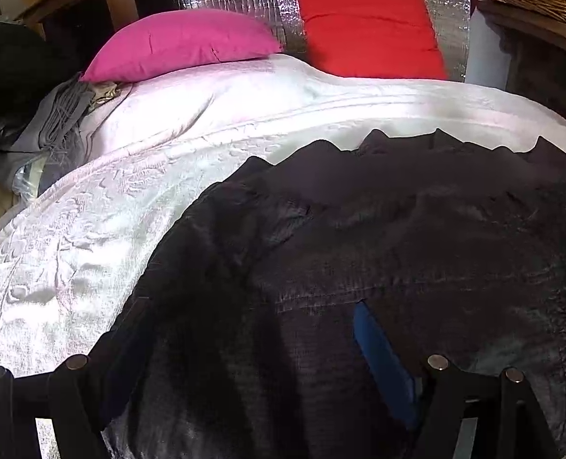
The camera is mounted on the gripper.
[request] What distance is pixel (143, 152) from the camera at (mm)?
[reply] Approximately 457 mm
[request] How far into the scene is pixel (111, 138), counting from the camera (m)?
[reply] Approximately 0.498 m
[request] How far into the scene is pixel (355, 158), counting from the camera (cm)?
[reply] Approximately 27.6 cm
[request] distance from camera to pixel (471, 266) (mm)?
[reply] Approximately 155 mm
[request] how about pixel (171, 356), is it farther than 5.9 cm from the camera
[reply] Yes
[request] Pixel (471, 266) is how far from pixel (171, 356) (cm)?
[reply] Approximately 17.9 cm
